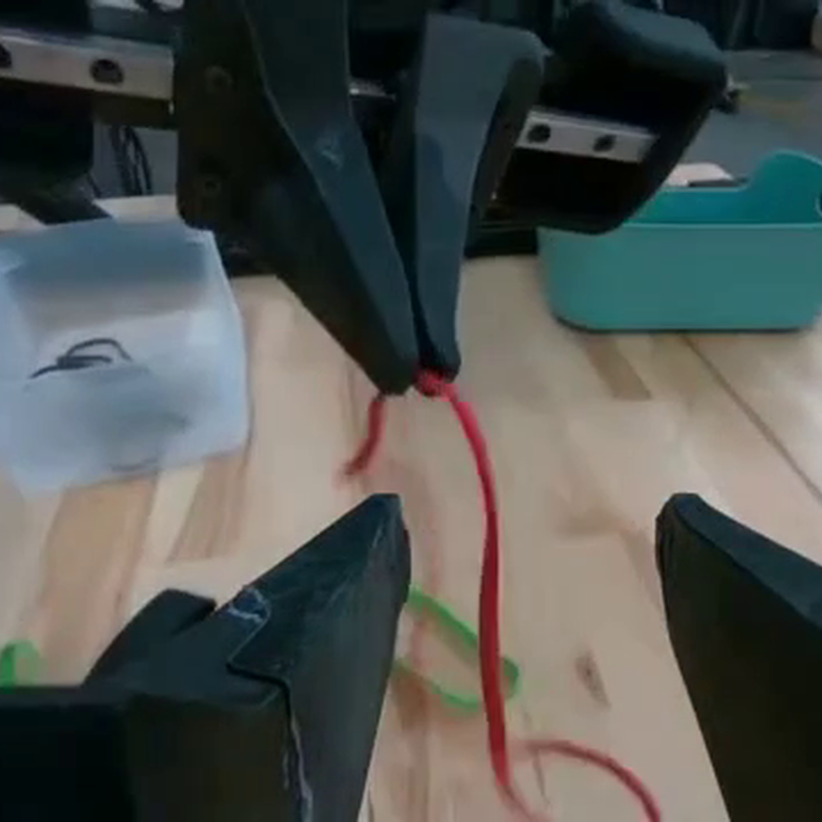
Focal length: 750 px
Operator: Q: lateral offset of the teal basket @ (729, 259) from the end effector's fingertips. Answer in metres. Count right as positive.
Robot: 0.139
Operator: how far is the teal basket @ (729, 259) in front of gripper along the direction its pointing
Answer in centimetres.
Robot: 34.2
